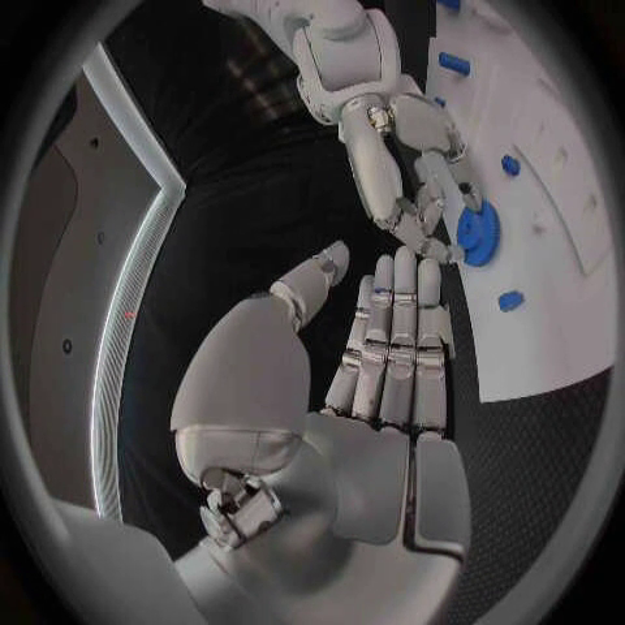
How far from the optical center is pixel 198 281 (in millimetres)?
797

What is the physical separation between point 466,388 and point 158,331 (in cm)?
119.5

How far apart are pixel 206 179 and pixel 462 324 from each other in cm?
180.9

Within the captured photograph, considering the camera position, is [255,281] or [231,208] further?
[231,208]

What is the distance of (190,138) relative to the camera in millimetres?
921

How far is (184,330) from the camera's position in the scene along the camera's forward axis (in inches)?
27.95

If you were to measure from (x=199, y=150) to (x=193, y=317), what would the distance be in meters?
1.16

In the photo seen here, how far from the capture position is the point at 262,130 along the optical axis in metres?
1.02

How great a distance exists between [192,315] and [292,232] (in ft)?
1.91

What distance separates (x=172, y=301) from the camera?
782 millimetres

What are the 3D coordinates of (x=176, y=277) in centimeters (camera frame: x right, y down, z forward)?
(-81.4, -16.0, 84.1)

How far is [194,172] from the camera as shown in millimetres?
1139

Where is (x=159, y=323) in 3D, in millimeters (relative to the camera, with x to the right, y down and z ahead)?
(-852, 50, 743)

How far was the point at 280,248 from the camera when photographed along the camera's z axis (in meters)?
0.78

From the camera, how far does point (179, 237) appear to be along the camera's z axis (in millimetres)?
982

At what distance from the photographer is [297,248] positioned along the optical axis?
760mm

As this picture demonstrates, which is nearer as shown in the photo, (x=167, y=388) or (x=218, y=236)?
(x=167, y=388)

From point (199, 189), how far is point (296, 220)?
1.05 metres

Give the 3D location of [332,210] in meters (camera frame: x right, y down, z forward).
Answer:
(0.082, -0.391, 0.796)

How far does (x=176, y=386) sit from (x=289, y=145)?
4.694 ft

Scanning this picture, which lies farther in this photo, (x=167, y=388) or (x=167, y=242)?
(x=167, y=242)
